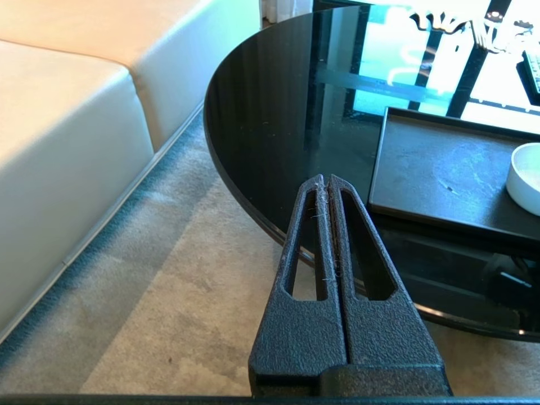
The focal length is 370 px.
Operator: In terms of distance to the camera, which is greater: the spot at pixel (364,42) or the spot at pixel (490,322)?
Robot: The spot at pixel (364,42) is deeper.
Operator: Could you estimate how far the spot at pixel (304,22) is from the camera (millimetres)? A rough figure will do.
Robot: Maybe 909 mm.
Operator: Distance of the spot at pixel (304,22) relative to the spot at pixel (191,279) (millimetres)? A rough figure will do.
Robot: roughly 697 mm
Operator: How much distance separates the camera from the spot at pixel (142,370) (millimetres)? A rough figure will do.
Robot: Somewhere near 777 mm.
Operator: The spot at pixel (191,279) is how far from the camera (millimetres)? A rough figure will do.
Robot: 937 mm, roughly.
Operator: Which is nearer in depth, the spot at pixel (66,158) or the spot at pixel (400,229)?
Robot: That would be the spot at pixel (400,229).
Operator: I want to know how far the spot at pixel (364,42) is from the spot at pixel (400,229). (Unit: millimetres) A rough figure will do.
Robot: I get 561 mm.
